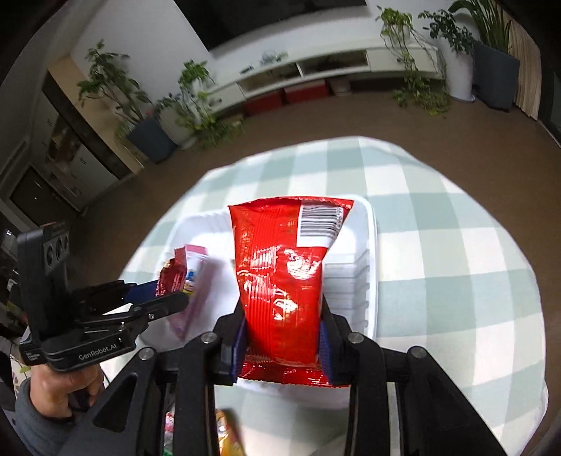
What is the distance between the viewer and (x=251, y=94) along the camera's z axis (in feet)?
4.493

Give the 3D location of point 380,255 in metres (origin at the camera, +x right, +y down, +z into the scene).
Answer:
(0.094, 0.011, 0.190)

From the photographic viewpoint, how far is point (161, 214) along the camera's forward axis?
4.500 ft

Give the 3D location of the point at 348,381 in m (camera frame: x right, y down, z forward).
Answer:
(0.023, 0.049, 0.062)

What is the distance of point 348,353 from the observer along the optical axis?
0.071 meters

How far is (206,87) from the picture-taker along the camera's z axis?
1.365 m

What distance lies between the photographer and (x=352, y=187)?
24.6 cm

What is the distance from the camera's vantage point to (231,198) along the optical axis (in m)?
0.318

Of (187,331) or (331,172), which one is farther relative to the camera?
(331,172)

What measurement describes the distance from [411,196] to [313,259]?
185 millimetres

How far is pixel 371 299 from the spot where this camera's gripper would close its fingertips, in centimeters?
7.1

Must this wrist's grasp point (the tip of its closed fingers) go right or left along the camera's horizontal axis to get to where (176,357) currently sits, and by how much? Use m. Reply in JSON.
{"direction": "left", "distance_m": 0.041}

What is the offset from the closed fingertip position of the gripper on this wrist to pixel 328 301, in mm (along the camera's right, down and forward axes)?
(43, 17, 63)

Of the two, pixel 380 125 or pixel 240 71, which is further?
pixel 240 71

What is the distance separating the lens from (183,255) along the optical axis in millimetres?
202

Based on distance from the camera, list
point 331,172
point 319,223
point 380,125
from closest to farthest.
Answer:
1. point 319,223
2. point 331,172
3. point 380,125

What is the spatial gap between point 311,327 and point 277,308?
18 mm

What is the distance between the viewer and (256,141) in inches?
52.18

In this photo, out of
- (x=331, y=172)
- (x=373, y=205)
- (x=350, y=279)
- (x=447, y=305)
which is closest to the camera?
(x=447, y=305)

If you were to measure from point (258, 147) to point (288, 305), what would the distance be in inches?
52.87

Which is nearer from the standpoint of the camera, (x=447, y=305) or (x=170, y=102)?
(x=447, y=305)

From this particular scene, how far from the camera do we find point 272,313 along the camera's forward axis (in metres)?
0.094

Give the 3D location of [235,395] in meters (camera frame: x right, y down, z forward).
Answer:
(-0.045, 0.146, 0.166)

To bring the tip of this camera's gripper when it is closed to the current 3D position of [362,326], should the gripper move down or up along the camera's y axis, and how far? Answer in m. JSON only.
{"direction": "down", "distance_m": 0.026}

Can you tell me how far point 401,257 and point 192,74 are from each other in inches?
75.36

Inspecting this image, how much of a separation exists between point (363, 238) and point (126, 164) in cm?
298.8

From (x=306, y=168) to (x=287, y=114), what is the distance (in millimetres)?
1393
